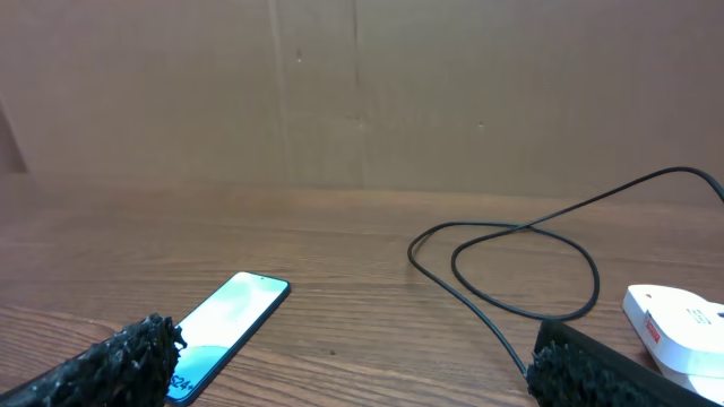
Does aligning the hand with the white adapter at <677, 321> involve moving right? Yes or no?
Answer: Yes.
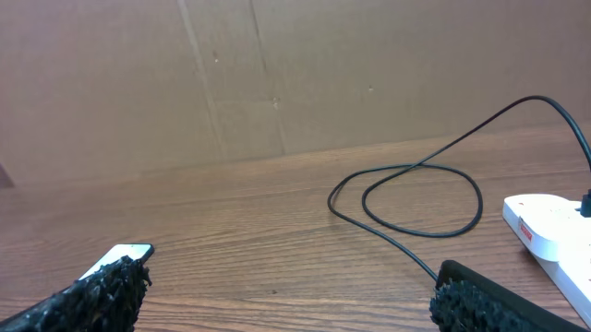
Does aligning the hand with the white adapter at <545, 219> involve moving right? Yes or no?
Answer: Yes.
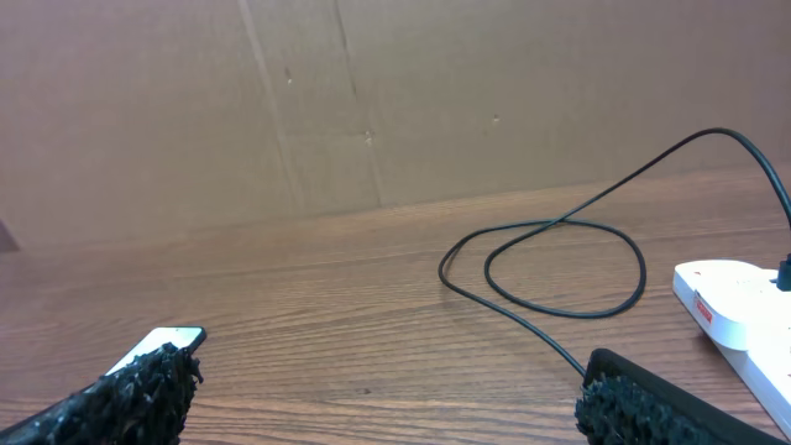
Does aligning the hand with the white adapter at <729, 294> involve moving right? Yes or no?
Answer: Yes.
